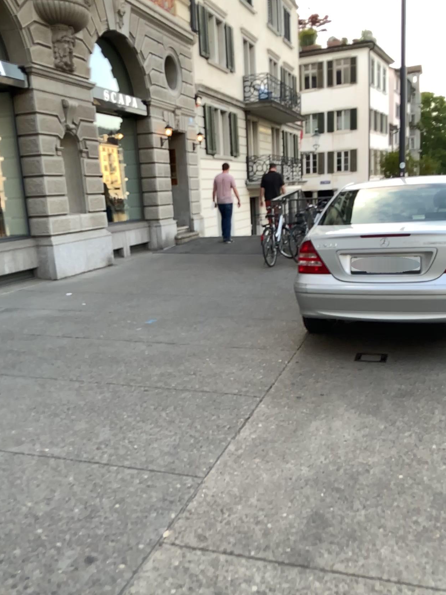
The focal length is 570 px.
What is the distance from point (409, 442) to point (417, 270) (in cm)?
163

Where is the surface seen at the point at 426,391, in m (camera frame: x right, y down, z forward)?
(1.38, 0.64, 3.85)

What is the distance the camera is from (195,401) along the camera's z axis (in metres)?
3.82

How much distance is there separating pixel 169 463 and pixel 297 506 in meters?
0.76

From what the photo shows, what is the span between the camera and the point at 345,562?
2.12 metres

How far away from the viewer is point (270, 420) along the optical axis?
3.47 meters

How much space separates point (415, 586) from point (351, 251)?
2.83m

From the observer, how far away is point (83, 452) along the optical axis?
123 inches

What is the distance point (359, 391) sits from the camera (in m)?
3.91

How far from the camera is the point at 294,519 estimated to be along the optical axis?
2411 millimetres

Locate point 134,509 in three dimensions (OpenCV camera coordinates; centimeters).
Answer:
(-40, 96, 255)

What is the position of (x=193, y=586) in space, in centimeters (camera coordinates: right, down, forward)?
(-11, 105, 204)

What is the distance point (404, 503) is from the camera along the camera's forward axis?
2.49 m

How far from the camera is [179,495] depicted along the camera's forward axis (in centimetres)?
264

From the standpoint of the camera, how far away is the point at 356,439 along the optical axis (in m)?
3.15
